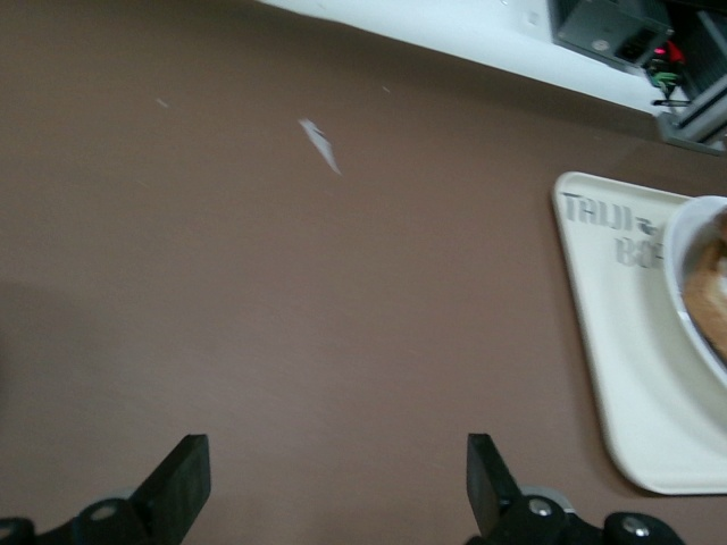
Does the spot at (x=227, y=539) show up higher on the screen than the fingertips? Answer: No.
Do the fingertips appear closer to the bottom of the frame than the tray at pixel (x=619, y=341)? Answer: Yes.
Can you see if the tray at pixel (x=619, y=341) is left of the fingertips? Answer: No.
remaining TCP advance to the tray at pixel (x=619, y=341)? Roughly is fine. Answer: Estimated 18 centimeters.
